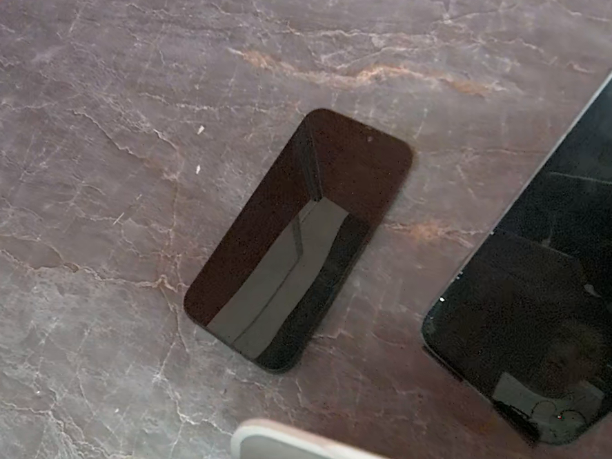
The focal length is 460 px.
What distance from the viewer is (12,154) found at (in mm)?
313

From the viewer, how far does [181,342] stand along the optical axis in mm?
247

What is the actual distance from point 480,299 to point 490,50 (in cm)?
19.5

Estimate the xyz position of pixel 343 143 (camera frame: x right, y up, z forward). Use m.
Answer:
(0.021, 0.046, 0.289)

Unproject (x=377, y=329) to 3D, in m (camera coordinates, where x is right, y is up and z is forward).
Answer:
(0.037, -0.050, 0.245)

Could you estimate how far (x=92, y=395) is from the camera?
0.772 feet

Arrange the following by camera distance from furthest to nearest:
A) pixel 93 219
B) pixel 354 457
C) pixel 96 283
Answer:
pixel 93 219, pixel 96 283, pixel 354 457

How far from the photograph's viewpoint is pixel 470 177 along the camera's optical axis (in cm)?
28.4

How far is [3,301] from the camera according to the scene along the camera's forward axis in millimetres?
263

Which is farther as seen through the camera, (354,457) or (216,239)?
(216,239)

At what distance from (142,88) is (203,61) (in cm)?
4.7

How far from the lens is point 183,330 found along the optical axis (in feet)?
0.819

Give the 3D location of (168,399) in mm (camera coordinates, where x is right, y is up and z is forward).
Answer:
(-73, -85, 233)

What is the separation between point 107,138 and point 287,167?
0.423 feet

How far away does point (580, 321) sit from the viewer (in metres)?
0.174

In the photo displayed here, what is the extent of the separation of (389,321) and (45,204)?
227 millimetres

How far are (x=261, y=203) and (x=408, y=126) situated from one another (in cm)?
10.3

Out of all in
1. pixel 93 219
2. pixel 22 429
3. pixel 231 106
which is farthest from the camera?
pixel 231 106

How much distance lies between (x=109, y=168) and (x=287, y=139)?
11.8cm

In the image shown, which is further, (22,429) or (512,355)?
(22,429)

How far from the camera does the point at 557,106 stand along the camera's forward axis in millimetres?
303

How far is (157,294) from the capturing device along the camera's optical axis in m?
0.260

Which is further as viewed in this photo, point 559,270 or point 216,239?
point 216,239
